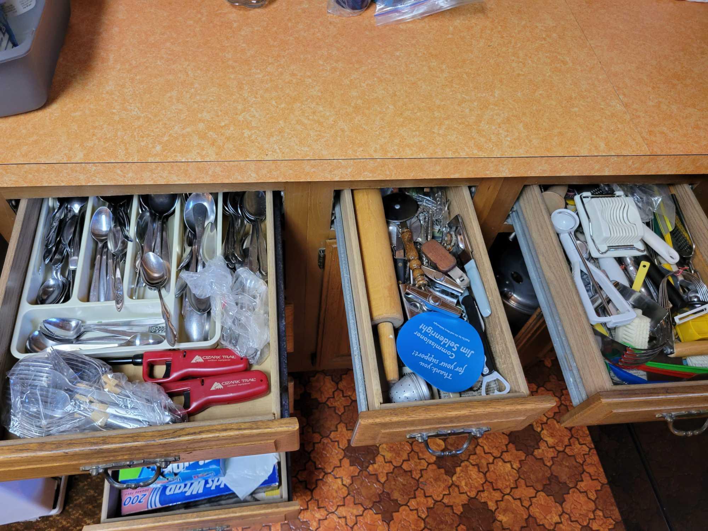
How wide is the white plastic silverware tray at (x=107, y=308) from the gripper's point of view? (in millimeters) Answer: 271
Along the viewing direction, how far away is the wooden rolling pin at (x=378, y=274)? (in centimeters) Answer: 101.6
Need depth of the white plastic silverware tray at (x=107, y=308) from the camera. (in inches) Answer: 38.8
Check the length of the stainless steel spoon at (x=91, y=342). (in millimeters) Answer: 178
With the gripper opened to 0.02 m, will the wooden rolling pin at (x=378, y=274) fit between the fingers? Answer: No
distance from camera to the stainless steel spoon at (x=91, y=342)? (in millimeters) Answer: 971
